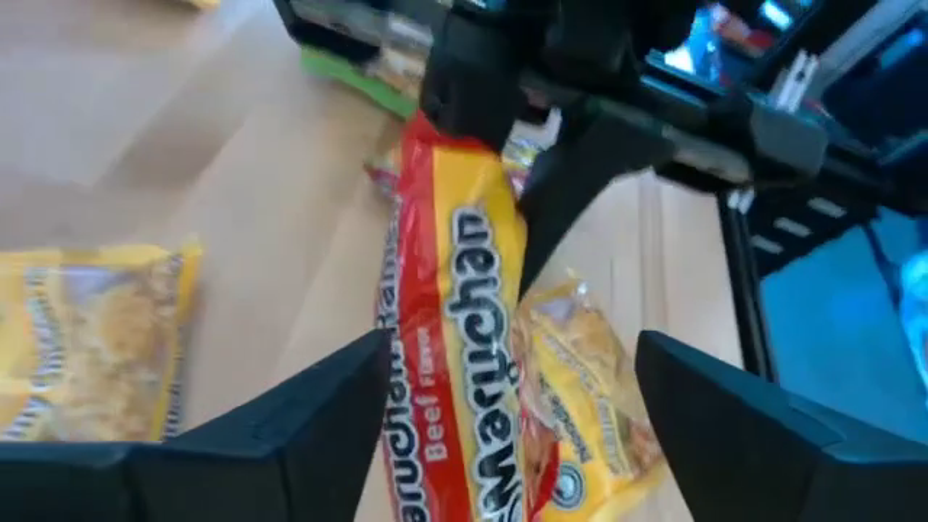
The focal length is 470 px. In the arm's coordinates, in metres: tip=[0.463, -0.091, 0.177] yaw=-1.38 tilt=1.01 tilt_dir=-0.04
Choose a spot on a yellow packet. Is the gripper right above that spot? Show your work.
Yellow packet: pixel (94, 303)
Spot straight below the gripper: (372, 490)
Gap right in the image: about -0.147 m
Gap up in the image: about 0.068 m
Image right, in the arm's axes = (cos(yaw), sin(yaw)) = (cos(-1.38), sin(-1.38)) = (0.190, -0.982)
Image up, in the arm's axes = (-sin(yaw), cos(yaw)) = (0.982, 0.190)
Move = gap right * image right + gap up * image up = -0.147 * (0.190, -0.982) + 0.068 * (0.982, 0.190) = (0.039, 0.157) m
New position = tip + move = (0.463, -0.091) + (0.039, 0.157) = (0.502, 0.066) m
Distance to move = sqrt(0.039^2 + 0.157^2) = 0.162 m
Lined up (within 0.02 m)? 0.162 >= 0.02, so no
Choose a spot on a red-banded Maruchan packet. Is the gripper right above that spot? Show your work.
Red-banded Maruchan packet: pixel (469, 448)
Spot straight below the gripper: (372, 490)
Gap right in the image: about -0.002 m
Gap up in the image: about -0.017 m (measured parallel to the ground, though from here the point appears above the landing spot)
Image right, in the arm's axes = (cos(yaw), sin(yaw)) = (cos(-1.38), sin(-1.38)) = (0.190, -0.982)
Image up, in the arm's axes = (-sin(yaw), cos(yaw)) = (0.982, 0.190)
Move = gap right * image right + gap up * image up = -0.002 * (0.190, -0.982) + (-0.017) * (0.982, 0.190) = (-0.017, -0.001) m
New position = tip + move = (0.463, -0.091) + (-0.017, -0.001) = (0.446, -0.092) m
Distance to move = sqrt((-0.017)^2 + (-0.001)^2) = 0.017 m
Lined up (within 0.02 m)? 0.017 < 0.02, so yes
